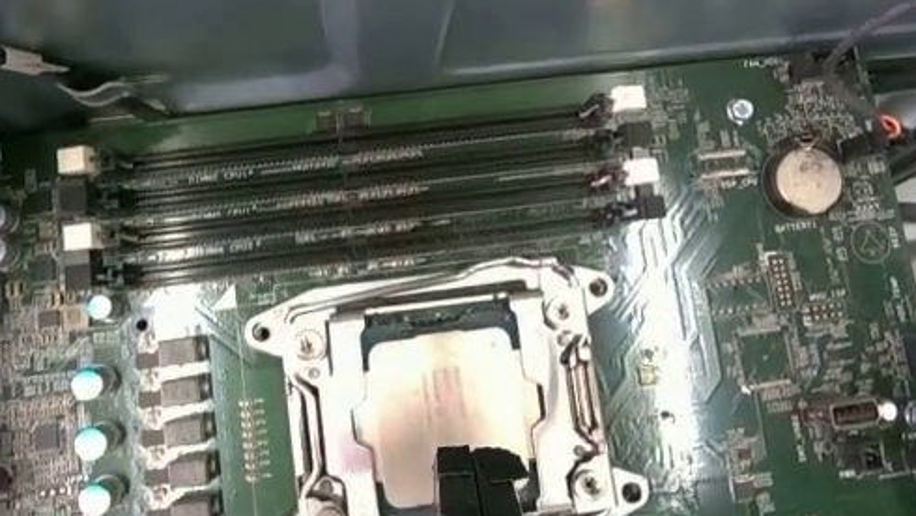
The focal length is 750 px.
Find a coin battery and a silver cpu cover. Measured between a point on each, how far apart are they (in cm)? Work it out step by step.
Coin battery: pixel (804, 176), depth ≈ 21.4 cm
Silver cpu cover: pixel (333, 384), depth ≈ 19.5 cm
Offset across the image ≈ 14.5 cm
Depth offset = 21.4 - 19.5 = 1.9 cm
Straight-line distance = sqrt(offset across the image^2 + depth offset^2) = sqrt(14.5^2 + 1.9^2) = 14.6 cm
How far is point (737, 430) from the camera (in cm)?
20.7
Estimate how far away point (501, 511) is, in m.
0.127
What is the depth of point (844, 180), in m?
0.221
